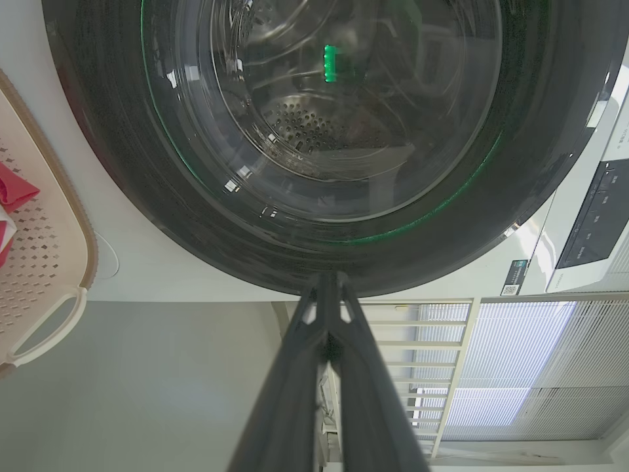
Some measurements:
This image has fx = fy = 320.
Input: Let me know the depth of the spot at pixel (48, 381).
Output: 50.3 cm.
Input: i need the depth for the spot at pixel (102, 440)
Output: 61.1 cm.
Input: Report the depth value at the spot at pixel (204, 23).
Output: 32.0 cm.
Input: If you measured straight from the spot at pixel (120, 332) to the spot at pixel (11, 424) with a ruler, what would you get?
Output: 24.0 cm.
Input: Distance of the spot at pixel (120, 332) from the lens?
Output: 66.6 cm.
